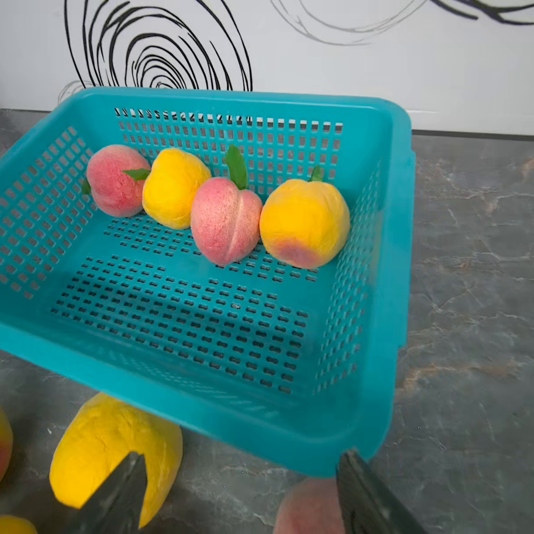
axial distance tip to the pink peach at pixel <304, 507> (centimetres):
2.4
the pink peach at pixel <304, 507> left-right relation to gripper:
right
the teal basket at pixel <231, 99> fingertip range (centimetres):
27.5
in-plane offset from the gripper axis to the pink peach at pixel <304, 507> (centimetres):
right: 2.7; down: 8.4
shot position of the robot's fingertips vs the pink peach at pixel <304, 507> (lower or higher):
higher
